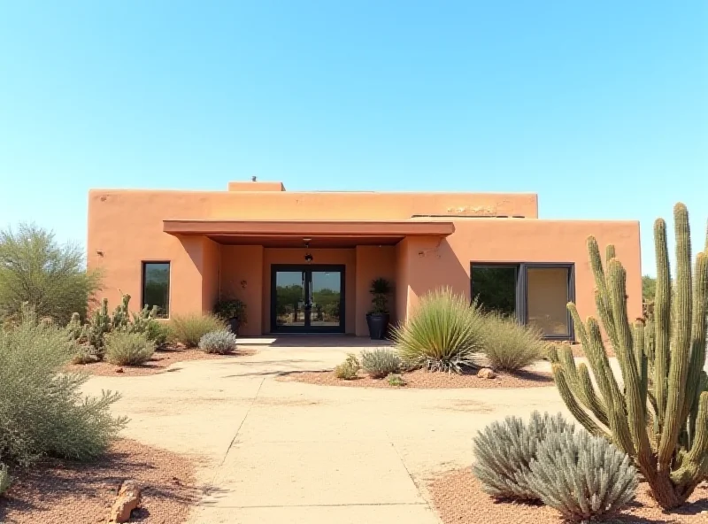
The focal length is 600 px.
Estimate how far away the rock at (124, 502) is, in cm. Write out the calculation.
Edges: (132, 480), (111, 523)
Real span: about 33.3 cm
Span in pixels = sqrt((132 - 111)^2 + (523 - 480)^2) = 48 px
Depth = focal length * real span / span in pixels = 600 * 33.3 / 48 = 416.2 cm
